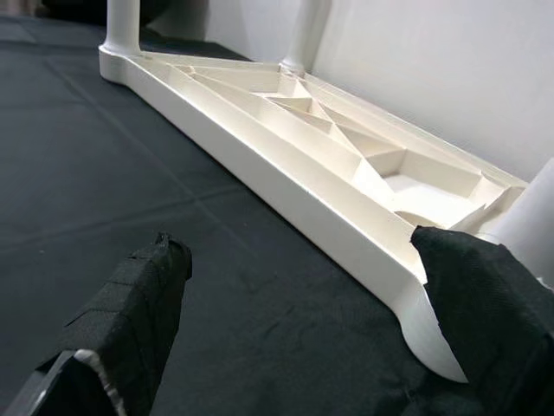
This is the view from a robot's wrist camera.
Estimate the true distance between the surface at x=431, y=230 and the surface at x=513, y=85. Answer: 0.55 metres
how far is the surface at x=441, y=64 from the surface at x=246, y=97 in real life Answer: 0.34 metres
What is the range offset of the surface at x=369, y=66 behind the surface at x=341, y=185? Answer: 0.34 metres
